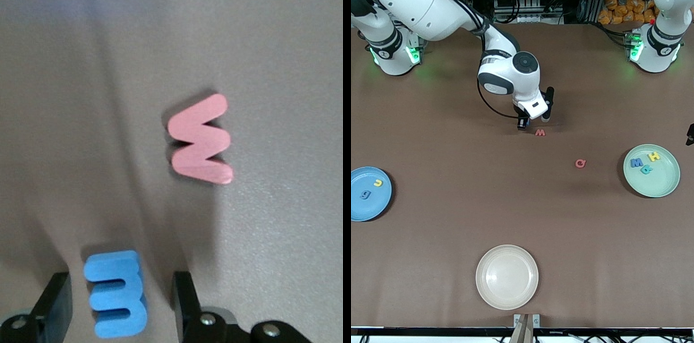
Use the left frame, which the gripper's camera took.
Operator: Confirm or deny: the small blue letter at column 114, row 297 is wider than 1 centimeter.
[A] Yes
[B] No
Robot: A
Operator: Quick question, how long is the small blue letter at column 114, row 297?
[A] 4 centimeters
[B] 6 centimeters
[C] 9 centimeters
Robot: A
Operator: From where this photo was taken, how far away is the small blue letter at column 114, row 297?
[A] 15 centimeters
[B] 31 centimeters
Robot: A
